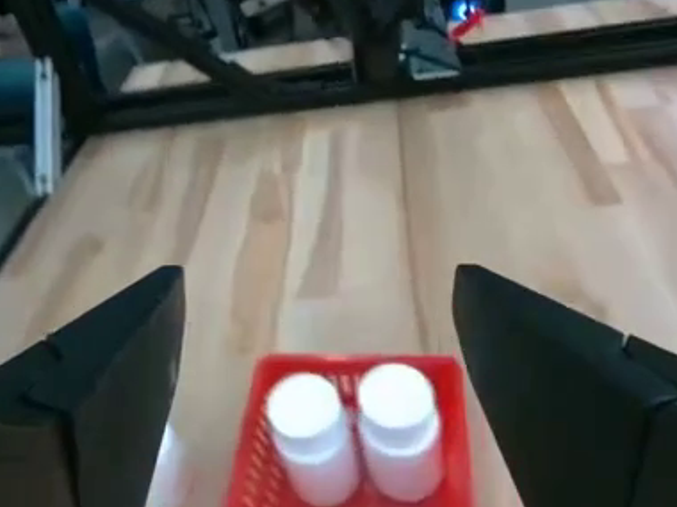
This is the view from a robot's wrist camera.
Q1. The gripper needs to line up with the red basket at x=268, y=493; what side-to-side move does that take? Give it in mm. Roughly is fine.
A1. About 16 mm to the left, I think.

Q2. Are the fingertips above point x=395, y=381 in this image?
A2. Yes.

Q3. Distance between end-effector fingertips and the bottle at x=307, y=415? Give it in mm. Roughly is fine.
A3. That's about 195 mm.

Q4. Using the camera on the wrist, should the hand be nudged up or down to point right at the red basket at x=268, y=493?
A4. Down.

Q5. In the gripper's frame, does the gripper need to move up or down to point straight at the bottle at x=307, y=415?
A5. Move the gripper down.

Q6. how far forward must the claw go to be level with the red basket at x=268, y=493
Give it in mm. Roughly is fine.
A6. I'd say 133 mm.

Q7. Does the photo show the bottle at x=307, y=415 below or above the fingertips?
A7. In the photo, the bottle at x=307, y=415 is below the fingertips.

